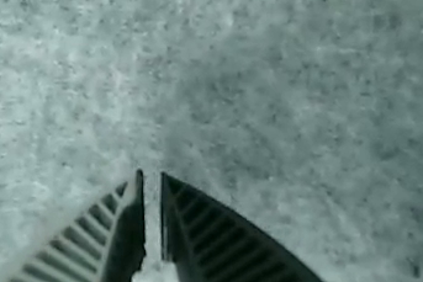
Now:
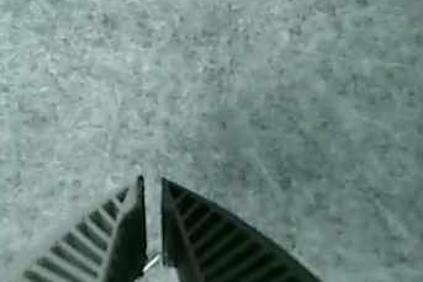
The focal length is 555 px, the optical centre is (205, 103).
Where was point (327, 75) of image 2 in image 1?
[276, 63]
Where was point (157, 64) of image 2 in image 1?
[85, 53]
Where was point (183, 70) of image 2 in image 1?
[114, 60]
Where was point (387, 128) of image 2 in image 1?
[341, 120]
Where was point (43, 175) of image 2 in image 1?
out of view
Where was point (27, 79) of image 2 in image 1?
out of view
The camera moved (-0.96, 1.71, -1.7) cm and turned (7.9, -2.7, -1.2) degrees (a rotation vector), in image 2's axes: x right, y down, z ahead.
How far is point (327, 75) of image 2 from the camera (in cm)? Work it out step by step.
In image 1: (276, 63)
Lens distortion: small
Corrected for the turn = (276, 63) rotated by (-7.9, 2.7, 1.2) degrees = (303, 141)
Disparity in y = 141 - 75 = 66 px
Pixels from centre = 141 - 103 = 38 px
Depth = (focal length * move down - pixels from centre * move ahead) / disparity = (555 * 1.71 - 38 * (-1.7)) / 66 = (949.05 - (-64.6)) / 66 = 1013.65 / 66 = 15.4 cm
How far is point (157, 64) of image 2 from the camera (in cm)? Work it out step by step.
In image 1: (85, 53)
Lens distortion: small
Corrected for the turn = (85, 53) rotated by (-7.9, 2.7, 1.2) degrees = (113, 128)
Disparity in y = 128 - 64 = 64 px
Pixels from centre = 128 - 103 = 25 px
Depth = (focal length * move down - pixels from centre * move ahead) / disparity = (555 * 1.71 - 25 * (-1.7)) / 64 = (949.05 - (-42.5)) / 64 = 991.55 / 64 = 15.5 cm
